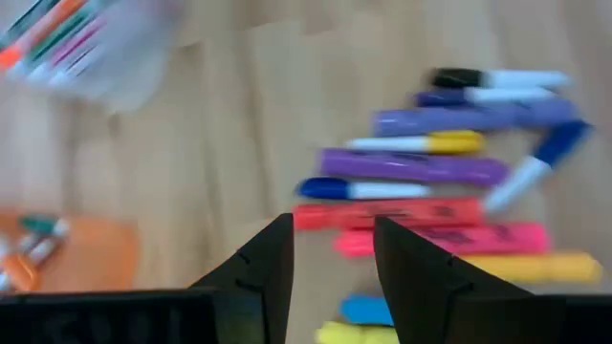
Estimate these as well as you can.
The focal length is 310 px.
The spot at pixel (586, 204) appears at a camera distance of 18.7 centimeters.
Relative to the camera, the spot at pixel (402, 49) sits at a depth of 22.1 centimeters.
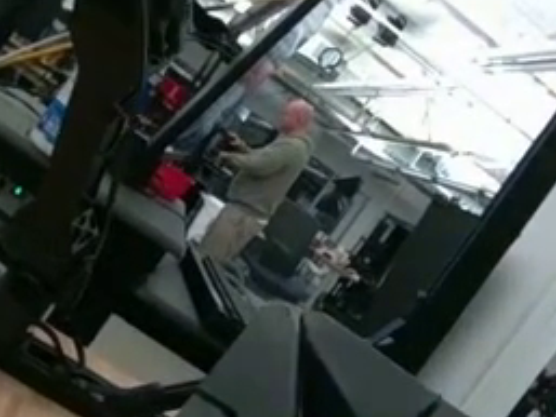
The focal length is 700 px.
The spot at pixel (451, 109) appears at a camera distance of 494.1 centimeters.
Relative to the camera, the spot at pixel (130, 316) sits at a depth of 102.6 centimeters.
